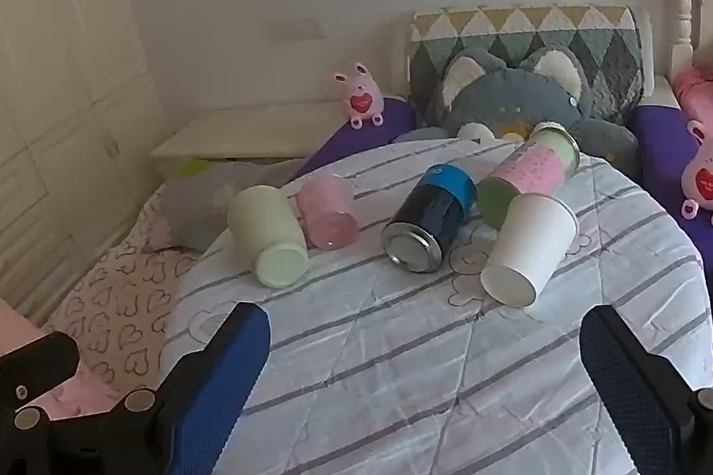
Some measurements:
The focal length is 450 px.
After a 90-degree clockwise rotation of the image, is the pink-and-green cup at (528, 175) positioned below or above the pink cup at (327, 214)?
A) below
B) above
A)
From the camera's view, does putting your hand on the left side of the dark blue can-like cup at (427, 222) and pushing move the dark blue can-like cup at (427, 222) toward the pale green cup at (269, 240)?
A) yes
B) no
B)
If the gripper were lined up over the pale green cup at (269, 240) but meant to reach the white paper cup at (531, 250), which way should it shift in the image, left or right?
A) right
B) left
A)
